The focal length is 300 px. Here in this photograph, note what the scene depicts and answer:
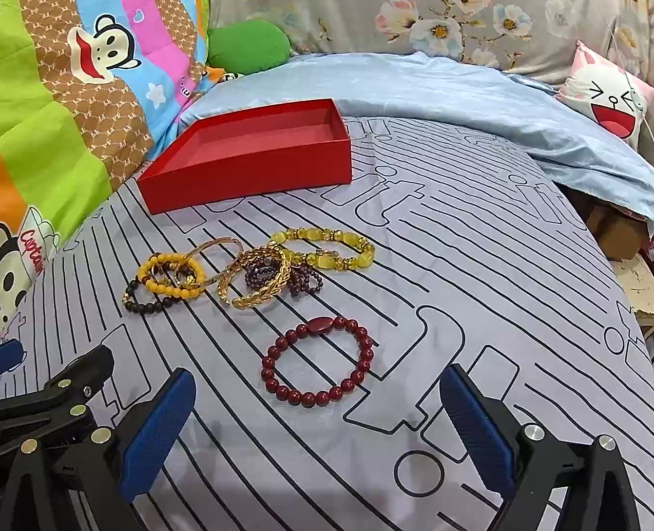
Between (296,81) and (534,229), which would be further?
(296,81)

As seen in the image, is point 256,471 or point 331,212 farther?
point 331,212

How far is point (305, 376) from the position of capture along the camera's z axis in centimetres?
16.7

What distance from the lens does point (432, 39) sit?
36.74 inches

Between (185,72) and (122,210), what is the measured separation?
0.484m

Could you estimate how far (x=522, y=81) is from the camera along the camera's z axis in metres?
0.867

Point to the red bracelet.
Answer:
(318, 360)

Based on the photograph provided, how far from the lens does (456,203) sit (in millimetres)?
282

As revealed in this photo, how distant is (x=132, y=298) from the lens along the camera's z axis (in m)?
0.223

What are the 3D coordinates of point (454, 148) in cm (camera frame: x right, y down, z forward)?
(18.7, -17.4, 39.3)

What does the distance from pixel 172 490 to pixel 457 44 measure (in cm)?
146.2

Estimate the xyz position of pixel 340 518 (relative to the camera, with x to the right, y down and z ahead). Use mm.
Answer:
(8, 119, 106)

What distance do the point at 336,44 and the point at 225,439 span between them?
137.4 centimetres

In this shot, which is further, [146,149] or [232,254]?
[146,149]

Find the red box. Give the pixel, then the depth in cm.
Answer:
[249,171], 29.4 cm

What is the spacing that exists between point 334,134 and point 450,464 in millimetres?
431

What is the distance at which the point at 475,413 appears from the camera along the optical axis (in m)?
0.078

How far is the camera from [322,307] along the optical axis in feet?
0.670

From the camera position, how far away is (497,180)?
31.8cm
